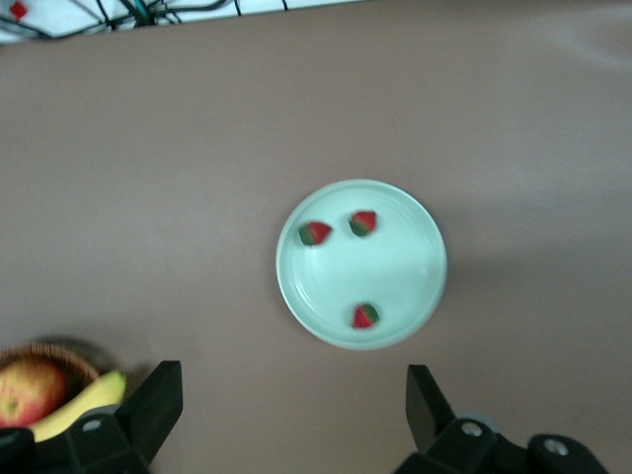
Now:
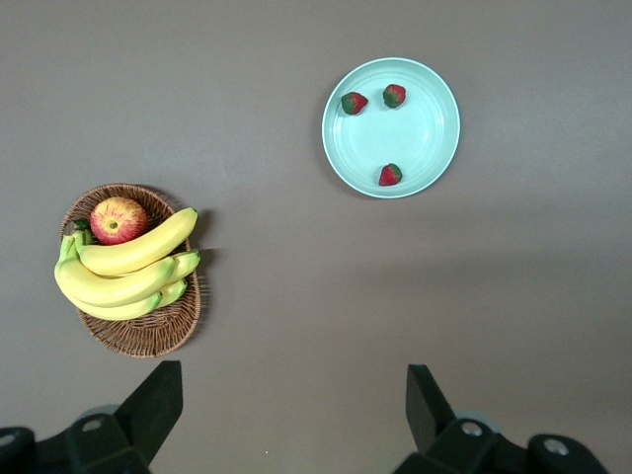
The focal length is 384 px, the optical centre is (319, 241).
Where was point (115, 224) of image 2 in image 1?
[14, 403]
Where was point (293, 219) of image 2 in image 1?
[248, 372]
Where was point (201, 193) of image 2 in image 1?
[134, 342]
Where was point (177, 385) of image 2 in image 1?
on the gripper
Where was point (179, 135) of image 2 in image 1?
[105, 275]
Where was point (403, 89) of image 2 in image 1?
[374, 213]
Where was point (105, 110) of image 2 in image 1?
[15, 248]
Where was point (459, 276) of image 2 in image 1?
hidden
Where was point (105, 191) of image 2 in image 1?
[9, 354]
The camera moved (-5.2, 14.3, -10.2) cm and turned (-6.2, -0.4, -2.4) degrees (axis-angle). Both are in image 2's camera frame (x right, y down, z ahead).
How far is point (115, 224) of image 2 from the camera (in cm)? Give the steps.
In image 1: (14, 403)
Lens distortion: small
With the camera's turn undone = (14, 403) rotated by (6.2, 0.4, 2.4) degrees = (24, 343)
Disparity in y = 343 - 224 = 119 px
Pixels from centre = 343 - 241 = 102 px
Depth = (focal length * move down - pixels from centre * move ahead) / disparity = (384 * 14.3 - 102 * (-10.2)) / 119 = (5491.2 - (-1040.4)) / 119 = 6531.6 / 119 = 54.9 cm
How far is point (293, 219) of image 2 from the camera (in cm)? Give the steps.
In image 1: (248, 372)
Lens distortion: small
With the camera's turn undone = (248, 372) rotated by (6.2, 0.4, 2.4) degrees = (248, 324)
Disparity in y = 324 - 219 = 105 px
Pixels from centre = 324 - 241 = 83 px
Depth = (focal length * move down - pixels from centre * move ahead) / disparity = (384 * 14.3 - 83 * (-10.2)) / 105 = (5491.2 - (-846.6)) / 105 = 6337.8 / 105 = 60.4 cm
